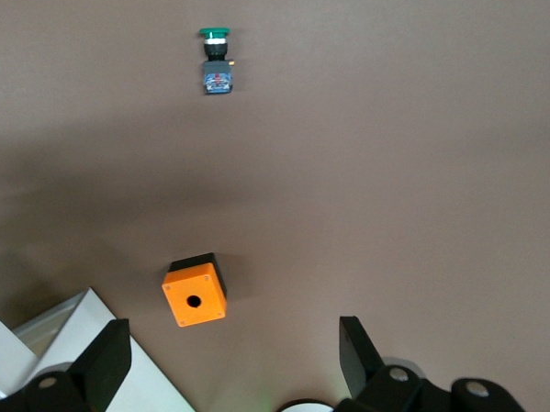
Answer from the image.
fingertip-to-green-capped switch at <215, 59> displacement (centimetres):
4.0 left / 19.4 up / 30.6 forward
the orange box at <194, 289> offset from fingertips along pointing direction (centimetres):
33.4
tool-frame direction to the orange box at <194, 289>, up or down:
down
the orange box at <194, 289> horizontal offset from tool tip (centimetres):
7.8 left
